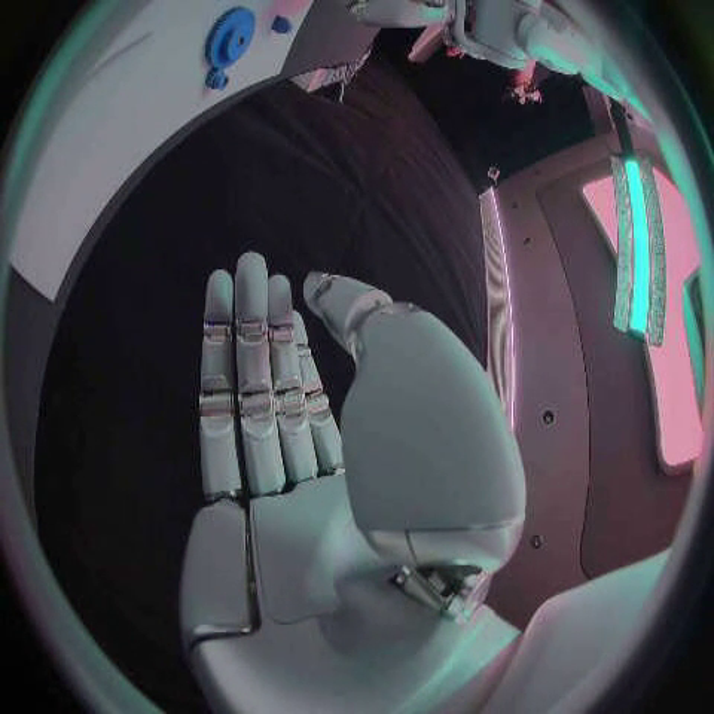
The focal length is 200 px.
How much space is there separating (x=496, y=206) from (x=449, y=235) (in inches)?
52.66

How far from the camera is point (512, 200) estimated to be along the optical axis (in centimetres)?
147.7

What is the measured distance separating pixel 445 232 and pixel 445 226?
0.045 m

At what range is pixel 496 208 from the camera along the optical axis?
1.654 m

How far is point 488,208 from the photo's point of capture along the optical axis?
1.641m

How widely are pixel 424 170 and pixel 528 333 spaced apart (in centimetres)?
126.8

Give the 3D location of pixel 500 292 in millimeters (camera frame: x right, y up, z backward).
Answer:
(1263, 444, -1396)

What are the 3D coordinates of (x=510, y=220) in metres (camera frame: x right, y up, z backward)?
(1.624, 1.117, -1.482)

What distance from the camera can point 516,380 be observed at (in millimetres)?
1252

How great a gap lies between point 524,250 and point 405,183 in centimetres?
137.3

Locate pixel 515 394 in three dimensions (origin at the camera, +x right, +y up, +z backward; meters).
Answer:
(1.263, -0.231, -1.238)

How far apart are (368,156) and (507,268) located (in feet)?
5.064

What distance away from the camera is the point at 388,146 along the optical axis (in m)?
0.871

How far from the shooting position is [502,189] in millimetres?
1596

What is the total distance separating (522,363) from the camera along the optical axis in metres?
1.237

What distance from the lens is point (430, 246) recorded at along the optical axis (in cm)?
95.3

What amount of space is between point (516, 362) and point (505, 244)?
3.182ft

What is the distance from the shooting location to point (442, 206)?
1.107 m
